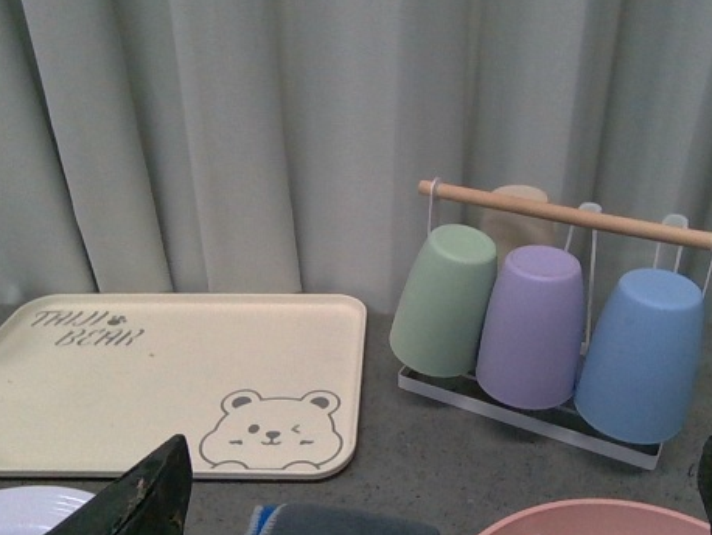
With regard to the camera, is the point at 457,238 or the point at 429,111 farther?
the point at 429,111

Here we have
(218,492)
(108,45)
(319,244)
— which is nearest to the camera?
(218,492)

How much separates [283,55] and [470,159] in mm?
209

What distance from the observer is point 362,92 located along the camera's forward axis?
588mm

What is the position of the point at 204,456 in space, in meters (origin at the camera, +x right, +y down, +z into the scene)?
(-0.122, 0.152, 0.494)

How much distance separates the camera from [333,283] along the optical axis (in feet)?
2.320

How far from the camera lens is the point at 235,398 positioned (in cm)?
55.9

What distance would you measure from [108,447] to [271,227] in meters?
0.270

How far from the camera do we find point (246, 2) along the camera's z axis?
1.819 ft

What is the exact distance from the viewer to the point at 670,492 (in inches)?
17.75

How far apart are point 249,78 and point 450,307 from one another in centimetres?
28.8

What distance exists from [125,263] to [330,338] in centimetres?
24.0

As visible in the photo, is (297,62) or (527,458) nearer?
(527,458)

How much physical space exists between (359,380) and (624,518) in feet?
0.977

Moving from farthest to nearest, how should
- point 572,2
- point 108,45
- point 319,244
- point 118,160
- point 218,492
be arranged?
1. point 319,244
2. point 118,160
3. point 108,45
4. point 572,2
5. point 218,492

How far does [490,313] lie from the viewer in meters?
0.461

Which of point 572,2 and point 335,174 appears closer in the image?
point 572,2

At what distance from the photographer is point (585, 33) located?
0.544 metres

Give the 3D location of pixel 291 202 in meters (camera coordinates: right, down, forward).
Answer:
(-0.067, -0.067, 0.660)

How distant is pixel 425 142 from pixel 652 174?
0.771 feet

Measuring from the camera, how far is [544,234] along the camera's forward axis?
0.529 meters

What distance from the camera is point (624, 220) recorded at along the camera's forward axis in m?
0.470

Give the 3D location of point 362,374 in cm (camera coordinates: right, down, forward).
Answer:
(0.7, 10.4, 59.9)
